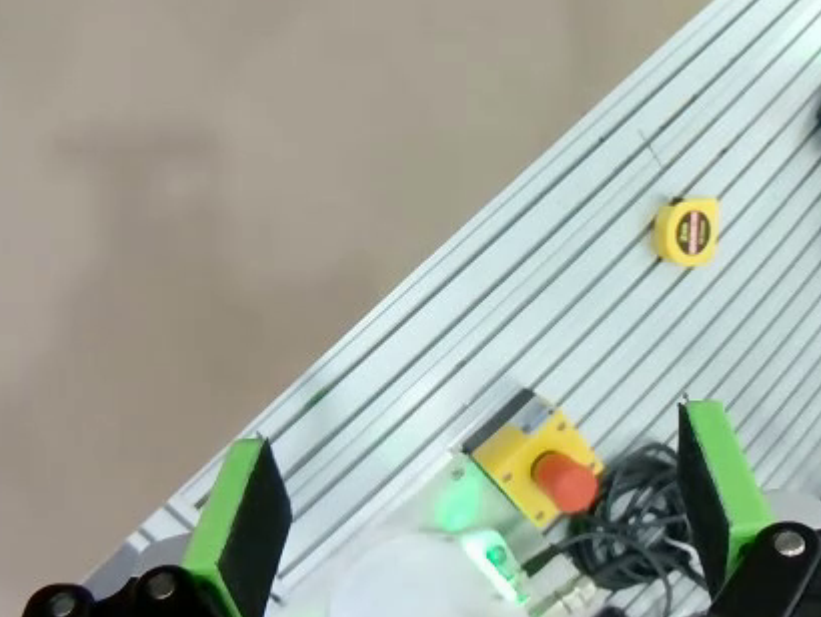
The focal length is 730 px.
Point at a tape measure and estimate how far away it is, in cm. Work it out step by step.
Location: (687, 223)
Opposite edges: (685, 199), (685, 265)
Size in the image = 265 - 199 = 66 px
True size ≈ 5.7 cm
Distance from the camera = focal length * true size / size in the image = 730 * 5.7 / 66 = 63.0 cm
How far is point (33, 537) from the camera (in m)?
0.323
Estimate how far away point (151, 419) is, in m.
0.346
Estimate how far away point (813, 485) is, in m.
0.775
